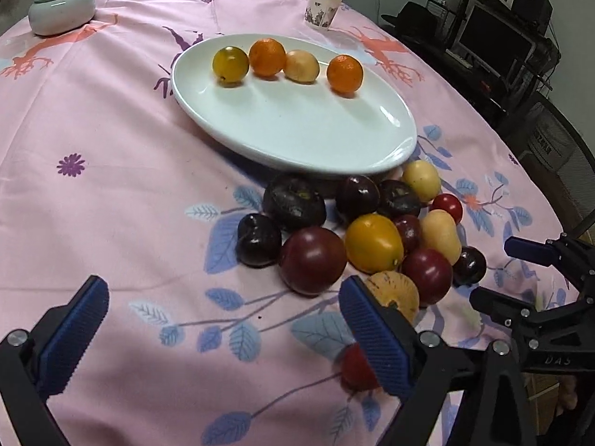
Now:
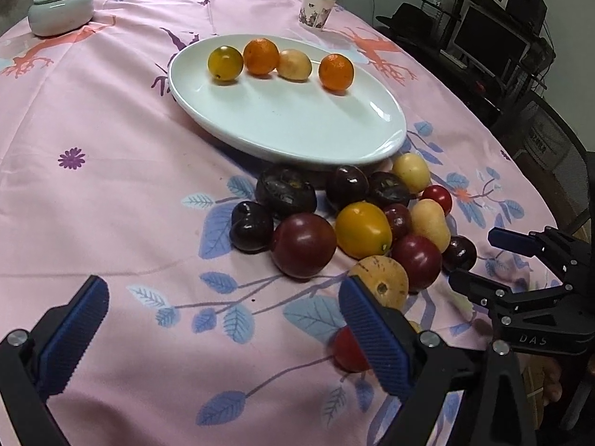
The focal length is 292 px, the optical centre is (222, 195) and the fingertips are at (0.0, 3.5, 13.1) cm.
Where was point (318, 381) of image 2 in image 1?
[325, 400]
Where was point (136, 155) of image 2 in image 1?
[137, 162]
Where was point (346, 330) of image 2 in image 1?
[354, 347]
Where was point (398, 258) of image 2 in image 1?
[409, 274]
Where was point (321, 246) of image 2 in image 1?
[330, 262]
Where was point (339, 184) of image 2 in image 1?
[349, 194]
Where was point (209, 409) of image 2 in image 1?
[214, 429]
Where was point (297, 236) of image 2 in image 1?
[306, 252]
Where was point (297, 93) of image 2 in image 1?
[304, 95]
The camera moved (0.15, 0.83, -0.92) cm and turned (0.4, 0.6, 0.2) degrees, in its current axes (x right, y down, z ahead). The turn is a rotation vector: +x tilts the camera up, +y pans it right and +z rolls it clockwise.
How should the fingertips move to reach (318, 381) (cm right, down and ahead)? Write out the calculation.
In image 1: (325, 400)
Lens distortion: too large to triangulate
Estimated depth ≈ 12.6 cm
Right of the camera ≈ 5.1 cm
Down from the camera ≈ 9.9 cm
From the fingertips = (right, down, depth) - fingertips = (5.1, 9.9, 12.6) - (0.0, 3.5, 13.1) = (5.1, 6.4, -0.5) cm
If I closed now, would that point be between the fingertips? no
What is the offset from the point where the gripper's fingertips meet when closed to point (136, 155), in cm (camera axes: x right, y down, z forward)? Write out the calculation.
In image 1: (137, 162)
Lens distortion: small
Corrected for the turn = (137, 162) rotated by (-0.4, -0.6, -0.2) degrees = (134, 164)
Disparity in y = 164 - 155 = 9 px, too small to triangulate
Estimated depth ≈ 23.3 cm
Right of the camera ≈ -7.1 cm
Down from the camera ≈ -3.3 cm
From the fingertips = (right, down, depth) - fingertips = (-7.1, -3.3, 23.3) - (0.0, 3.5, 13.1) = (-7.1, -6.8, 10.2) cm
If I closed now, would that point be between the fingertips? no
